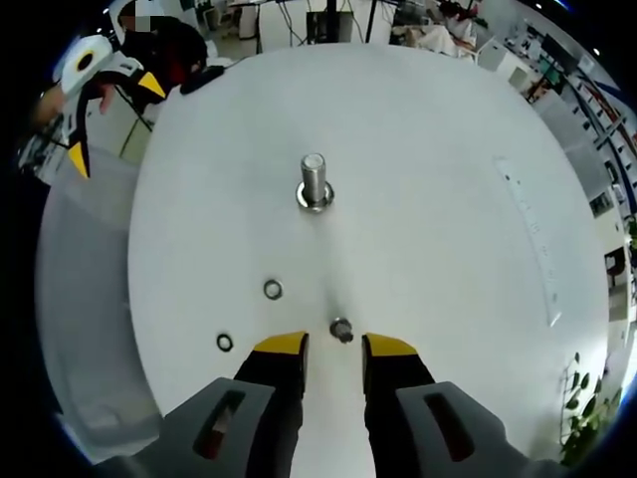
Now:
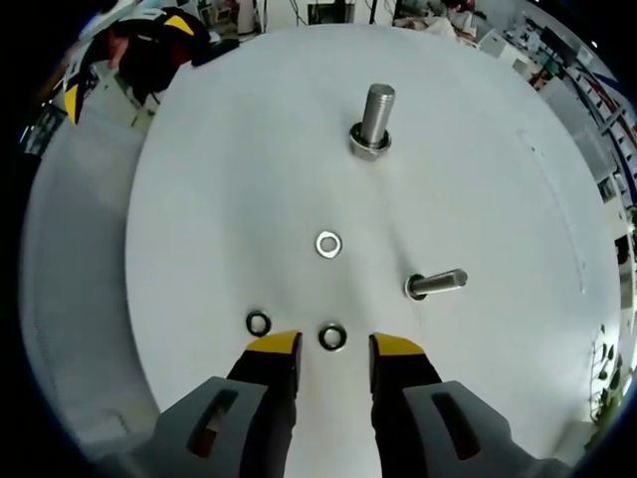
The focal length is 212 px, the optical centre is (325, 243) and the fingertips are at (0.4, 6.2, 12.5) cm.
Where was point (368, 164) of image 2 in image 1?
[314, 218]
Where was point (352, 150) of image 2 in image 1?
[300, 206]
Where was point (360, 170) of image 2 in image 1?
[307, 224]
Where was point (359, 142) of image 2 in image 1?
[304, 201]
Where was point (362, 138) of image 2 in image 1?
[307, 198]
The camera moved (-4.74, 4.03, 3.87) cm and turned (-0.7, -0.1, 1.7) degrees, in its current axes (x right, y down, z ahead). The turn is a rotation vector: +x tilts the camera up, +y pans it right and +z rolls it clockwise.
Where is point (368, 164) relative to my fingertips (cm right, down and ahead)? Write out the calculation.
Match in image 1: (314, 218)
Lens distortion: small
Without the rotation = (314, 218) rotated by (0.7, 0.1, -1.7) degrees = (314, 216)
Parallax in x = 314 − 368 = -54 px
Pixels from centre = 314 − 325 = -11 px
Depth = (focal length × move right − pixels from centre × move ahead) / parallax = (212 × (-4.74) − (-11) × 3.87) / (-54) = (-1004.88 − (-42.57)) / (-54) = -962.31 / (-54) = 17.8 cm
Right of the camera ≈ 3.8 cm
Down from the camera ≈ -7.0 cm
Offset = (right, down, depth) − fingertips = (3.8, -7.0, 17.8) − (0.4, 6.2, 12.5) = (3.4, -13.2, 5.3) cm
Would the fingertips close on that exact spot? no
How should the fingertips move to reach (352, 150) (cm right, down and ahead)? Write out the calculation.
Match in image 1: (300, 206)
Lens distortion: too large to triangulate
Depth ≈ 17.2 cm
Right of the camera ≈ 2.4 cm
Down from the camera ≈ -8.1 cm
Offset = (right, down, depth) − fingertips = (2.4, -8.1, 17.2) − (0.4, 6.2, 12.5) = (2.0, -14.3, 4.7) cm
Would the fingertips close on that exact spot? no
